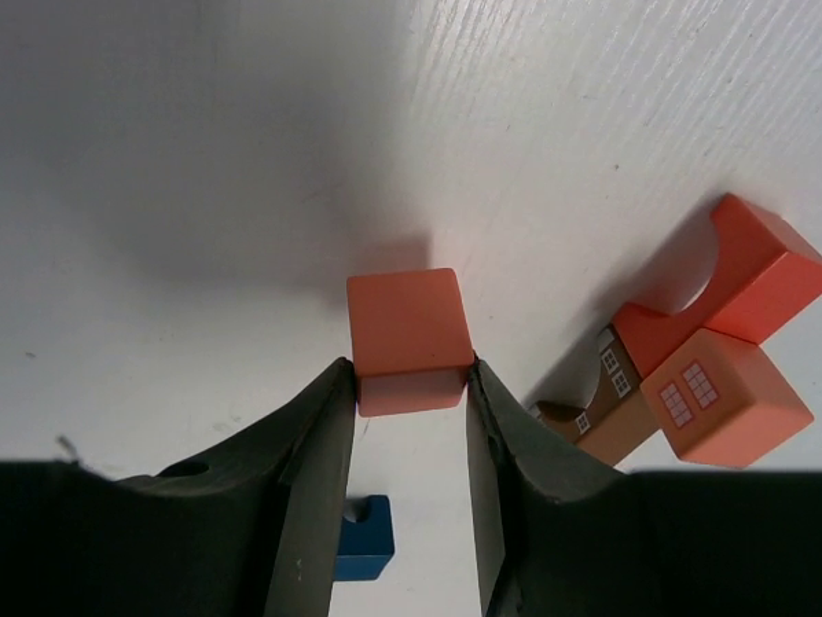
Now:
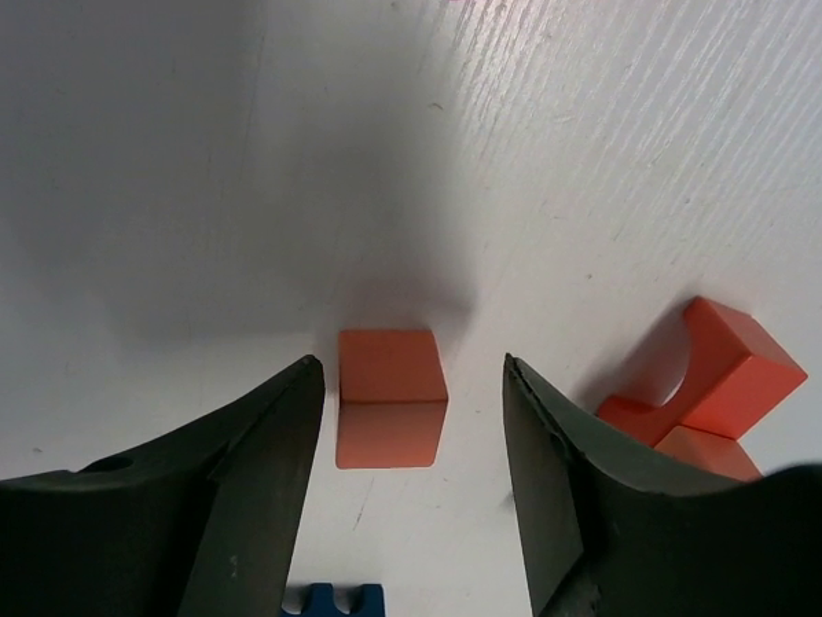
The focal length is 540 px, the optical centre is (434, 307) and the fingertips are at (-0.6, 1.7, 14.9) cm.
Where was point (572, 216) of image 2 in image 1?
[603, 95]
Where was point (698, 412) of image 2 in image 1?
[722, 316]
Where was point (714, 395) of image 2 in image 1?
[738, 298]
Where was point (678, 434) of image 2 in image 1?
[700, 338]
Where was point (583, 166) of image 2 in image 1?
[620, 34]
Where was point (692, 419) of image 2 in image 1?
[715, 322]
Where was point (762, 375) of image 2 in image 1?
[789, 279]
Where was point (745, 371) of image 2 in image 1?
[772, 275]
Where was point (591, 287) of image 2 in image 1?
[617, 180]
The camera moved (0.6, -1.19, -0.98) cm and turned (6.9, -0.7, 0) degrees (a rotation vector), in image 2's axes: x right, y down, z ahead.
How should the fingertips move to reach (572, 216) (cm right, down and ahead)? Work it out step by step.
Match in image 1: (603, 95)
Lens distortion: small
With the camera's turn undone = (603, 95) rotated by (-6.9, 0.7, 0) degrees = (604, 166)
Disparity in y = 166 − 216 = -50 px
Pixels from centre = 166 − 307 = -141 px
Depth = (focal length × move down − pixels from centre × move ahead) / disparity = (540 × (-1.19) − (-141) × (-0.98)) / (-50) = (-642.6 − 138.18) / (-50) = -780.78 / (-50) = 15.6 cm
Right of the camera = (x − centre x) × depth / focal length = (572 − 434) × 15.6 / 540 = 4.0 cm
Down from the camera = (y − centre y) × depth / focal length = (216 − 307) × 15.6 / 540 = -2.6 cm
Offset = (right, down, depth) − fingertips = (4.0, -2.6, 15.6) − (-0.6, 1.7, 14.9) = (4.6, -4.3, 0.7) cm
If I closed now, would that point be between the fingertips? no
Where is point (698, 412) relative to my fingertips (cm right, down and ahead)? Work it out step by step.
Match in image 1: (722, 316)
Lens distortion: small
With the camera's turn undone = (722, 316) rotated by (-6.9, 0.7, 0) degrees = (733, 382)
Disparity in x = 733 − 698 = 35 px
Pixels from centre = 733 − 434 = 299 px
Depth = (focal length × move right − pixels from centre × move ahead) / disparity = (540 × 0.6 − 299 × (-0.98)) / 35 = (324 − (-293.02)) / 35 = 617.02 / 35 = 17.6 cm
Right of the camera = (x − centre x) × depth / focal length = (698 − 434) × 17.6 / 540 = 8.6 cm
Down from the camera = (y − centre y) × depth / focal length = (412 − 307) × 17.6 / 540 = 3.4 cm
Offset = (right, down, depth) − fingertips = (8.6, 3.4, 17.6) − (-0.6, 1.7, 14.9) = (9.2, 1.7, 2.7) cm
If I closed now, would that point be between the fingertips? no
